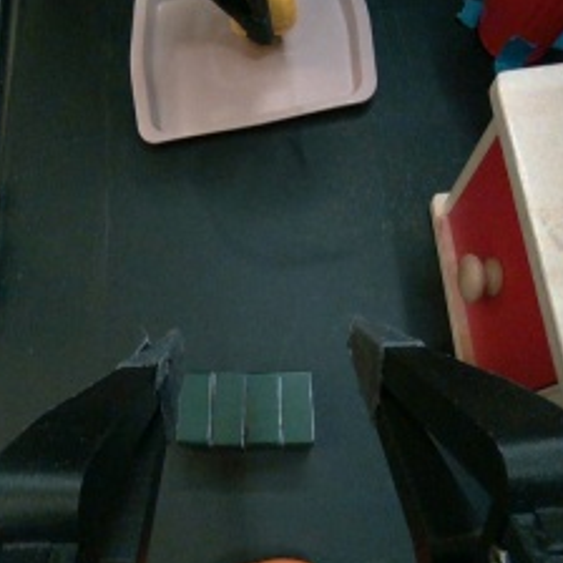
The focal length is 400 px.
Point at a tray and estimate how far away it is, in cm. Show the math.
Pixel: (192, 74)
Edge pixels: (132, 64), (369, 35)
Size in pixels = √((369 - 132)² + (64 - 35)²) = 239 px
Real size ≈ 22.5 cm
Depth = focal length · real size / size in pixels = 400 · 22.5 / 239 = 37.7 cm
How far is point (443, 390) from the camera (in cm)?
9.1
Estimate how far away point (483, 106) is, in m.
0.35
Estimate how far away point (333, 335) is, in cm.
29.9
